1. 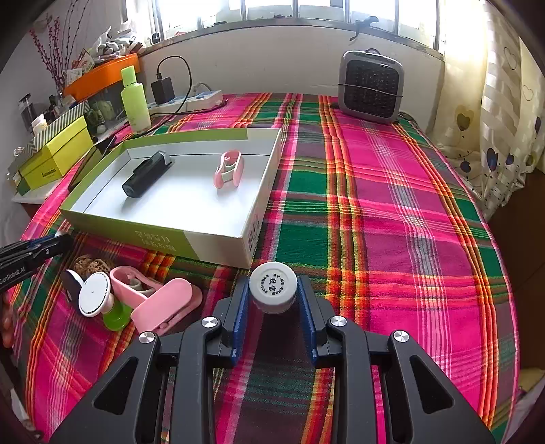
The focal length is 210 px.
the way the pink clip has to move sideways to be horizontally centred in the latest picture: right.
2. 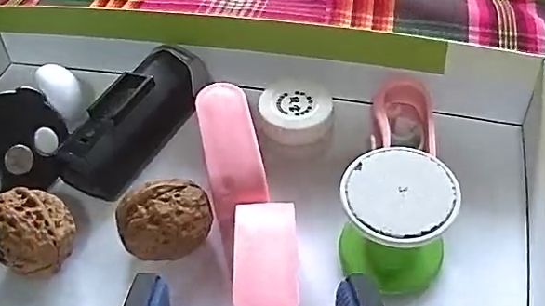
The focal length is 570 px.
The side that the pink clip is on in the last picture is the right.
